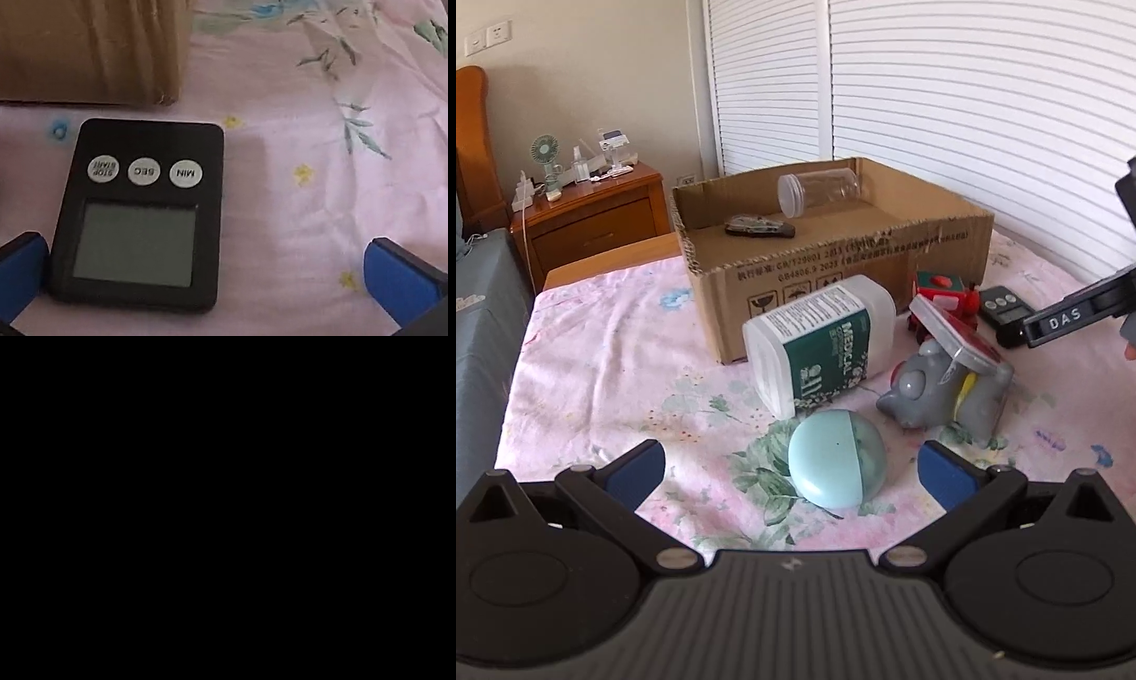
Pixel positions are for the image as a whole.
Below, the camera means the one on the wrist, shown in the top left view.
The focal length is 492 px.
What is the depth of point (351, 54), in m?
0.209
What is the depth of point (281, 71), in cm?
20.3
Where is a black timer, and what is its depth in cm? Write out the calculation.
Pixel: (138, 213)
Opposite edges: (61, 209), (219, 219)
Span in the image = sqrt((219 - 61)**2 + (219 - 209)**2) = 158 px
Physical span ~ 5.2 cm
Depth = focal length * physical span / span in the image = 492 * 5.2 / 158 = 16.2 cm
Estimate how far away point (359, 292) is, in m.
0.141
